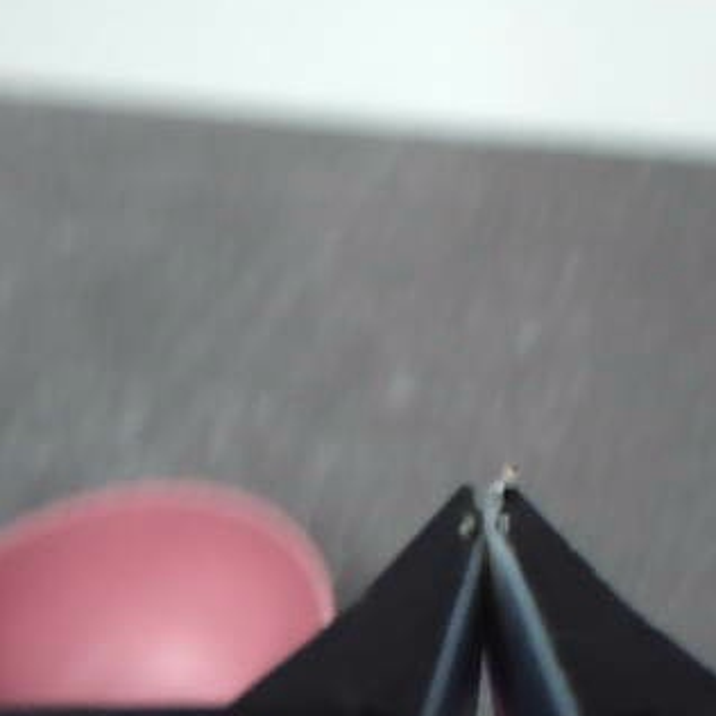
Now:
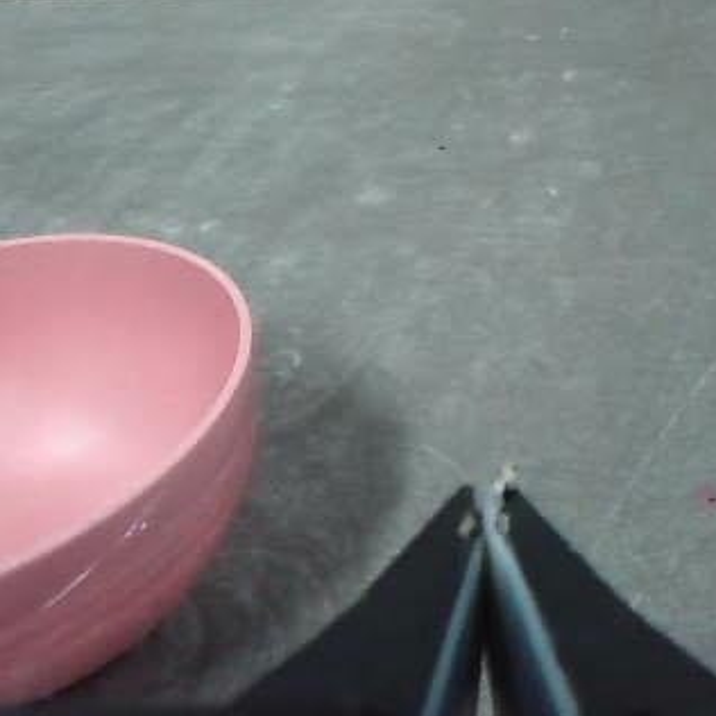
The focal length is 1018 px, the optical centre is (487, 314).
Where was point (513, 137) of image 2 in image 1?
[524, 330]
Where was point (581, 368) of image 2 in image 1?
hidden
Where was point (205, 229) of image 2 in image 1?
[261, 407]
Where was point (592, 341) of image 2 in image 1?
hidden
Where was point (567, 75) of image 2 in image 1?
[573, 262]
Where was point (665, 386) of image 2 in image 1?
hidden
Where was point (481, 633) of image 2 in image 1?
on the gripper
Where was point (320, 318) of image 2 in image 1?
[364, 512]
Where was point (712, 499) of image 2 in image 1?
out of view
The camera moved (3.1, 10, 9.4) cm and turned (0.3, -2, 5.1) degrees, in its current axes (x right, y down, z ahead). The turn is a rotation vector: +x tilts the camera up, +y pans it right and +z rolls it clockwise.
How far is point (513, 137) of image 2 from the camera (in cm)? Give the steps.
Match in image 1: (524, 330)
Lens distortion: small
With the camera's turn undone = (524, 330) rotated by (-0.3, 2, -5.1) degrees = (561, 330)
Parallax in y = 330 − 137 = 193 px
Pixels from centre = 330 − 314 = 16 px
Depth = (focal length × move down − pixels from centre × move ahead) ÷ parallax = (1018 × 10 − 16 × 9.4) ÷ 193 = (10180 − 150.4) ÷ 193 = 10029.6 ÷ 193 = 52.0 cm
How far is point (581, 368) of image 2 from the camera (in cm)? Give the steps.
Match in image 1: hidden, so can't triangulate
Depth ≈ 35.3 cm
